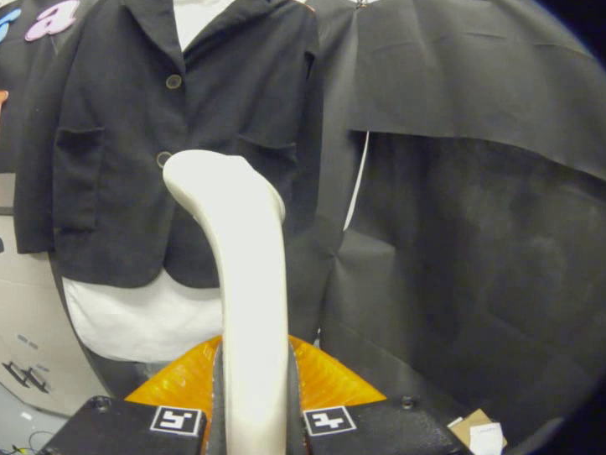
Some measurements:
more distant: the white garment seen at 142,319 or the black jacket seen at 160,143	the white garment
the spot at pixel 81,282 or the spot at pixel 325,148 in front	the spot at pixel 81,282
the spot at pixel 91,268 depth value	0.282 meters
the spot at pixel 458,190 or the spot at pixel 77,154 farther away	the spot at pixel 458,190
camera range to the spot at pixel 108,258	0.288 meters
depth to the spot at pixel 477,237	0.588 meters
